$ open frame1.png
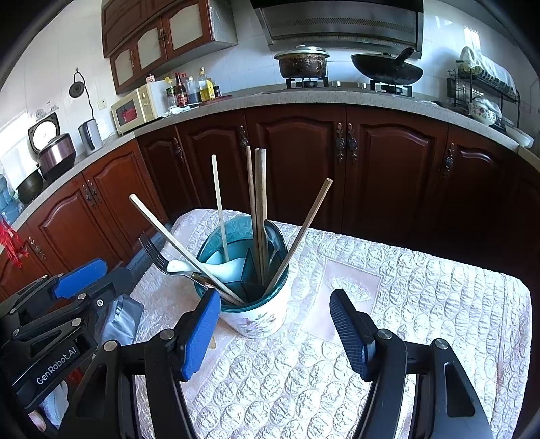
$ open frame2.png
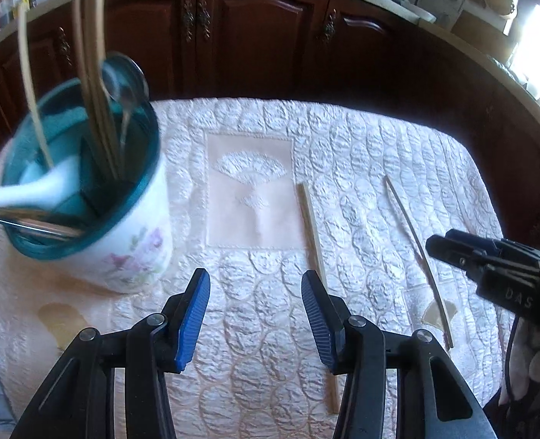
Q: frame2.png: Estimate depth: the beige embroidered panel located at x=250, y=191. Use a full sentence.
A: The beige embroidered panel located at x=250, y=191 sits 24.6cm from the camera.
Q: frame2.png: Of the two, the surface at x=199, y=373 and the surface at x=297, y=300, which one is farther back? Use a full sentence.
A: When the surface at x=199, y=373 and the surface at x=297, y=300 are compared by camera distance, the farther is the surface at x=297, y=300.
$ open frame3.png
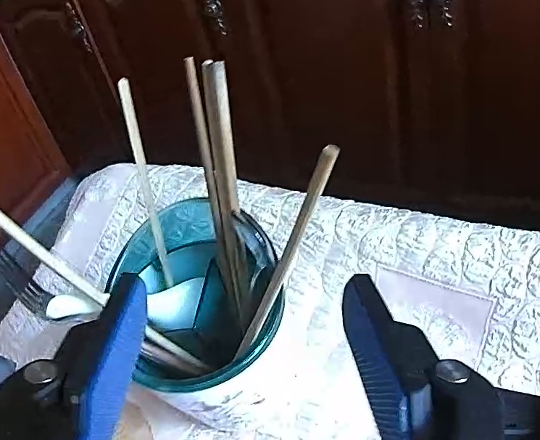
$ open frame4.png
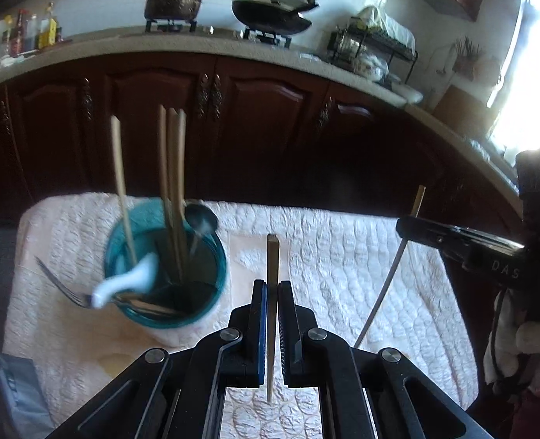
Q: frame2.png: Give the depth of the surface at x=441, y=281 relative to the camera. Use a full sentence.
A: Relative to the camera, the surface at x=441, y=281 sits at a depth of 22.9cm.
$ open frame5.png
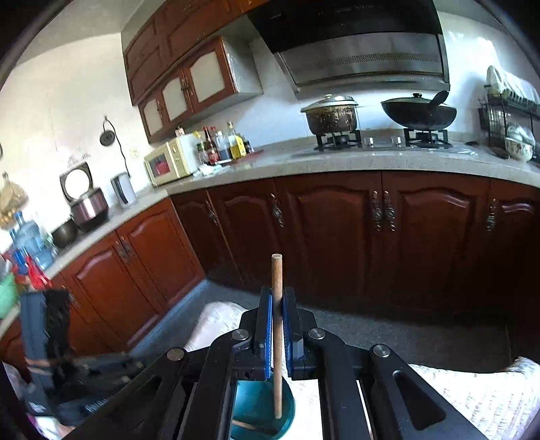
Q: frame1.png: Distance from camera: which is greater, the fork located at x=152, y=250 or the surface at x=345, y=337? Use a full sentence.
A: Between the fork located at x=152, y=250 and the surface at x=345, y=337, the object deeper in the scene is the fork located at x=152, y=250.
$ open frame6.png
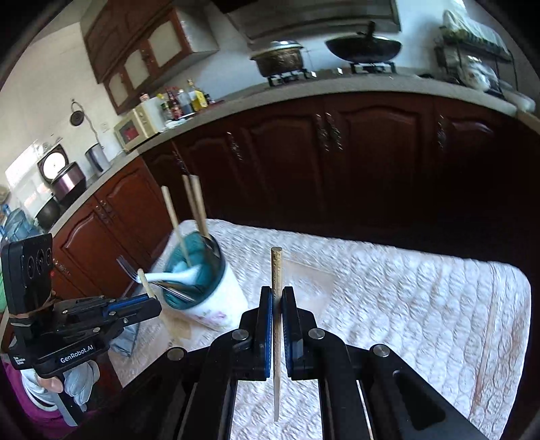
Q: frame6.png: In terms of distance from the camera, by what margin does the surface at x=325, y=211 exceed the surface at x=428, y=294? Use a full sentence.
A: The additional distance from the camera to the surface at x=325, y=211, beyond the surface at x=428, y=294, is 70.1cm.
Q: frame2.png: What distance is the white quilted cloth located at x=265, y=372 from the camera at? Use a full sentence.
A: The white quilted cloth located at x=265, y=372 sits 16.0cm from the camera.
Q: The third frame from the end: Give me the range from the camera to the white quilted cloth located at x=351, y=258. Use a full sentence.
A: The white quilted cloth located at x=351, y=258 appears at a camera distance of 42.0cm.
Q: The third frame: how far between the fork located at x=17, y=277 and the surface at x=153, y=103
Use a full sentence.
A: The actual distance between the fork located at x=17, y=277 and the surface at x=153, y=103 is close to 92.7cm.
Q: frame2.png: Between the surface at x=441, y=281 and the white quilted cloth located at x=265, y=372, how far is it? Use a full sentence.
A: The vector from the white quilted cloth located at x=265, y=372 to the surface at x=441, y=281 has a length of 23.0cm.
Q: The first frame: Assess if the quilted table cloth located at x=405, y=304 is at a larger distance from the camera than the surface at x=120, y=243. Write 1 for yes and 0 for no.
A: 0
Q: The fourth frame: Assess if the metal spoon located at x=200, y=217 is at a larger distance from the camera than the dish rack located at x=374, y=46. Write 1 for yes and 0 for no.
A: 0
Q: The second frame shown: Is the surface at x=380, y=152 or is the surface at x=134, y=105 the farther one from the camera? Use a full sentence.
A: Out of the surface at x=380, y=152 and the surface at x=134, y=105, the one further from the camera is the surface at x=380, y=152.
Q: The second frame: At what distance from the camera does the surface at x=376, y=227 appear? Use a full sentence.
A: Seen from the camera, the surface at x=376, y=227 lies at a depth of 25.6cm.
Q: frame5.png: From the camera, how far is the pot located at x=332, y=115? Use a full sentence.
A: Seen from the camera, the pot located at x=332, y=115 lies at a depth of 67.0cm.
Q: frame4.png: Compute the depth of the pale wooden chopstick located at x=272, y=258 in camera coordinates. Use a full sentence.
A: The pale wooden chopstick located at x=272, y=258 lies at roughly 11.3cm from the camera.
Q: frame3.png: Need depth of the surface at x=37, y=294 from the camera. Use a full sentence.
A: Relative to the camera, the surface at x=37, y=294 sits at a depth of 23.4cm.
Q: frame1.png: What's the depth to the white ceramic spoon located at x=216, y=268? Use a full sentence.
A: Along the camera's viewing axis, the white ceramic spoon located at x=216, y=268 is 26.2cm out.
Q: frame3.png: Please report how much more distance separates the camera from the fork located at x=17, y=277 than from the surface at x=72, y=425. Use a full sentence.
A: Measured from the camera, the fork located at x=17, y=277 sits behind the surface at x=72, y=425 by 16.0cm.
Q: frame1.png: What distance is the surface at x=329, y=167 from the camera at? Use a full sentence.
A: The z-distance from the camera to the surface at x=329, y=167 is 76.8cm.
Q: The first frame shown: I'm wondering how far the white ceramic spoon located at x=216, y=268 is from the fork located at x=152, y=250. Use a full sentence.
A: The distance of the fork located at x=152, y=250 from the white ceramic spoon located at x=216, y=268 is about 8.9cm.
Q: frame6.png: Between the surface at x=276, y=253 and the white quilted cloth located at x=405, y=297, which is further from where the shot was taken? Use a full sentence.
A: Of the white quilted cloth located at x=405, y=297 and the surface at x=276, y=253, the one sitting further away is the white quilted cloth located at x=405, y=297.
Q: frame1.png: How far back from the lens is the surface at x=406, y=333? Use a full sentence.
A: The picture puts the surface at x=406, y=333 at a depth of 24.8cm.
